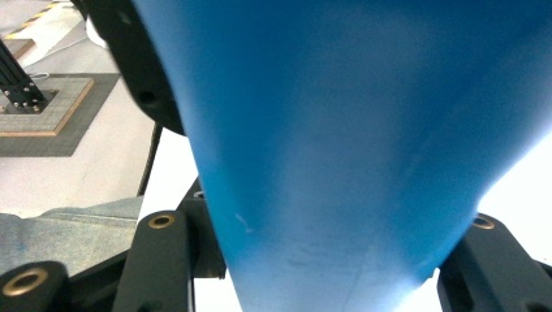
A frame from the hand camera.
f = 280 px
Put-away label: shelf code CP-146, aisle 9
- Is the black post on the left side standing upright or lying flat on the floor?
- The black post is standing upright on its base.
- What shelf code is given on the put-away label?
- CP-146
- Estimate the distance from the camera to pixel x=479, y=70. In m, please. Use a full sentence.
- Along the camera's viewing axis, pixel x=479, y=70 is 0.031 m out.
- I need to know which is nearer the camera, pixel x=50, y=128 or pixel x=332, y=100. Use a full sentence.
- Weighing pixel x=50, y=128 against pixel x=332, y=100 for camera distance, the nearer is pixel x=332, y=100.
- How far off is pixel x=99, y=104 from whoever took this picture? In m, please. Use a full sentence.
- Looking through the camera, pixel x=99, y=104 is about 1.299 m away.
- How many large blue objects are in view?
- One
- Estimate the camera's range to the spot at x=345, y=150. In m, please. Use a full sentence.
- Measured from the camera, the spot at x=345, y=150 is 0.039 m away.
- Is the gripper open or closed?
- Open
